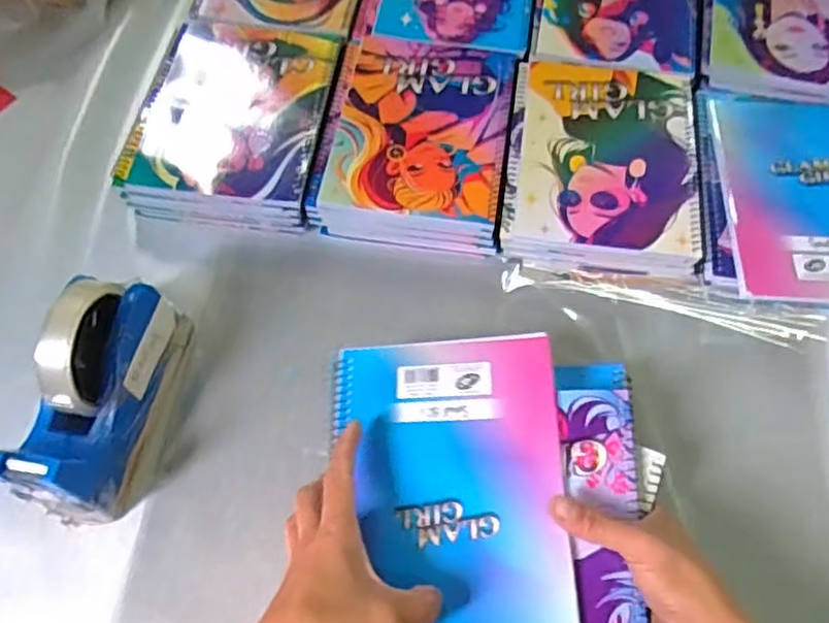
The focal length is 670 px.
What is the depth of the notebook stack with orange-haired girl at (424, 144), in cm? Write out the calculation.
Edges: (424, 43), (397, 245)
Actual size: about 18.1 cm
Apparent size = sqrt((424 - 397)^2 + (245 - 43)^2) = 204 px
Depth = focal length * actual size / apparent size = 670 * 18.1 / 204 = 59.4 cm
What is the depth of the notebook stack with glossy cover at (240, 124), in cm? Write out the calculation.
Edges: (244, 24), (203, 221)
Actual size: about 18.2 cm
Apparent size = sqrt((244 - 203)^2 + (221 - 24)^2) = 201 px
Depth = focal length * actual size / apparent size = 670 * 18.2 / 201 = 60.7 cm
